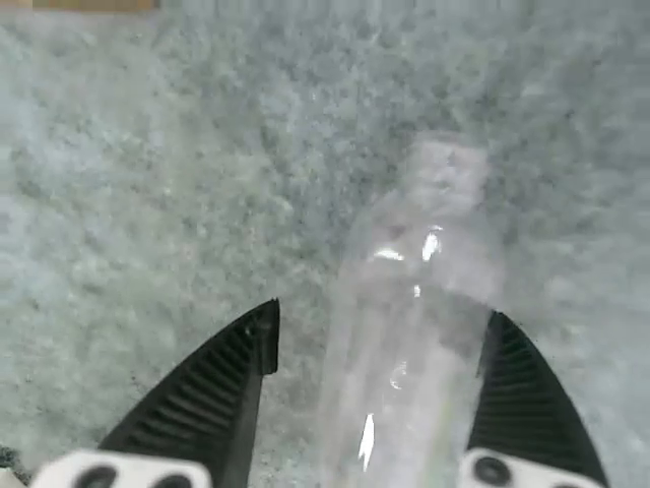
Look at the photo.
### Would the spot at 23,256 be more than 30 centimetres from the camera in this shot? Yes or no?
no

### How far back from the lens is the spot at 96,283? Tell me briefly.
I'd estimate 16.0 centimetres.

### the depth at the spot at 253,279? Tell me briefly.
Depth: 15.7 centimetres.

